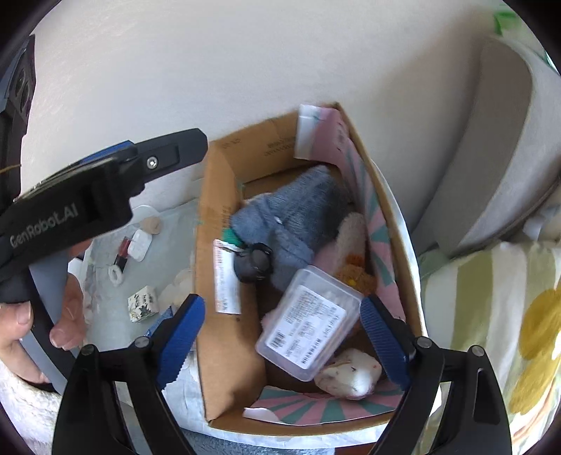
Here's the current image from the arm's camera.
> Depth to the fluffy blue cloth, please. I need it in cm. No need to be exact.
around 20 cm
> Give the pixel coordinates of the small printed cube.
[142, 303]
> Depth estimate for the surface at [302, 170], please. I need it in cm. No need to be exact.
around 28 cm
